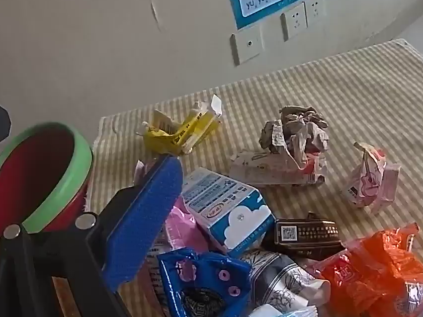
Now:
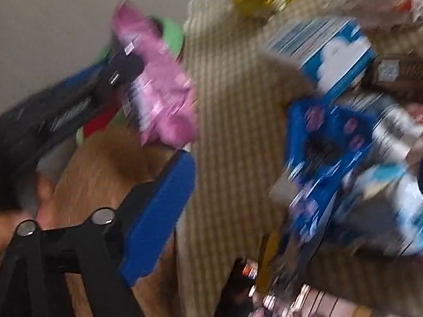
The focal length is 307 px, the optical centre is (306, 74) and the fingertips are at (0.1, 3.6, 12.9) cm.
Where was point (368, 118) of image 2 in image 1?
[267, 273]
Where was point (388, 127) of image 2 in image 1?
[288, 282]
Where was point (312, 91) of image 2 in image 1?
[217, 248]
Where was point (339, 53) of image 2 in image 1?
[244, 218]
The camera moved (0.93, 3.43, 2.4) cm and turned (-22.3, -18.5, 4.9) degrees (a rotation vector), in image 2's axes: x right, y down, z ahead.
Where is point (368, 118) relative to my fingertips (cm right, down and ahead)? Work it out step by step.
Same point in image 1: (267, 273)
Lens distortion: too large to triangulate
Estimated depth: about 17.1 cm
Right of the camera = (x - centre x) * depth / focal length = (368 - 306) * 17.1 / 307 = 3.5 cm
Down from the camera = (y - centre y) * depth / focal length = (118 - 74) * 17.1 / 307 = 2.5 cm
From the fingertips = (right, down, depth) - fingertips = (3.5, 2.5, 17.1) - (0.1, 3.6, 12.9) = (3.4, -1.1, 4.2) cm
Between the fingers? no
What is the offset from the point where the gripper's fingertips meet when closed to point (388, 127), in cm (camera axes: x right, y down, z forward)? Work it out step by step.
Same point in image 1: (288, 282)
Lens distortion: too large to triangulate
Estimated depth: about 19.9 cm
Right of the camera: about 5.6 cm
Down from the camera: about 3.6 cm
From the fingertips = (right, down, depth) - fingertips = (5.6, 3.6, 19.9) - (0.1, 3.6, 12.9) = (5.5, 0.0, 7.0) cm
Between the fingers? no
